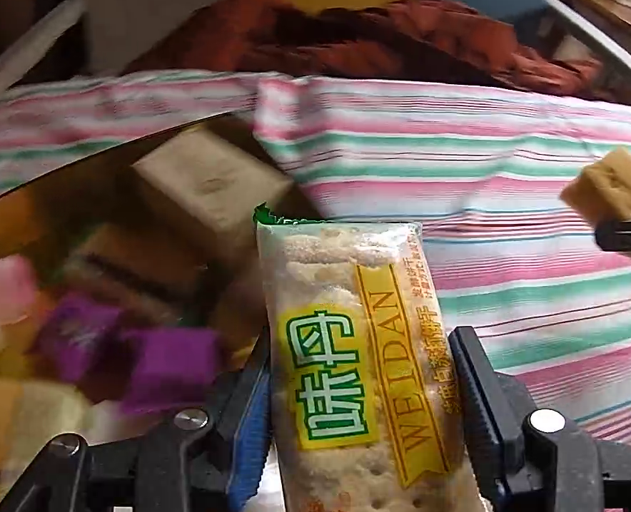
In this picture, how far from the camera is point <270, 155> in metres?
0.283
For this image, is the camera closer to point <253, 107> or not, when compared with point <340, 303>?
No
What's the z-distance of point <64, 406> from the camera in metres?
0.181
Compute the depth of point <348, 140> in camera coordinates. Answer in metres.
0.384
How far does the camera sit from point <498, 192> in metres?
0.348
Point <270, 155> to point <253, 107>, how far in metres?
0.158
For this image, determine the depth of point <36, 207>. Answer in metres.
0.283
